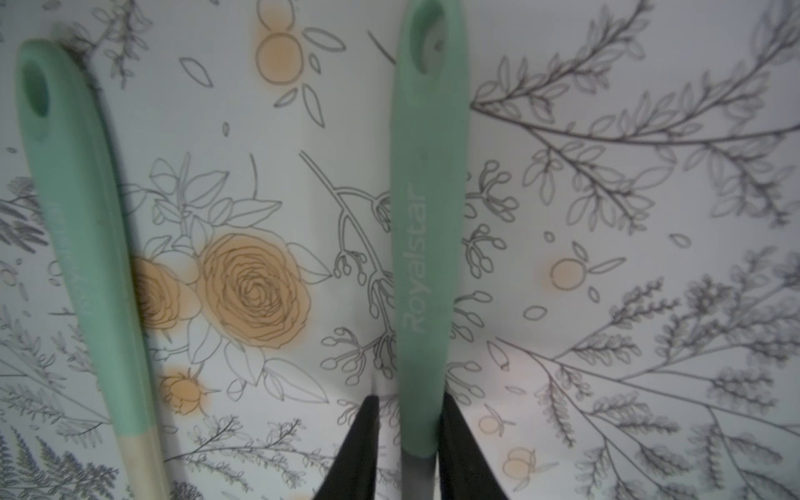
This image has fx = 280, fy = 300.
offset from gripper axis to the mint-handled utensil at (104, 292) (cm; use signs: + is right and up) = (-9, 4)
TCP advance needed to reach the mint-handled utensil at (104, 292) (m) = 0.01
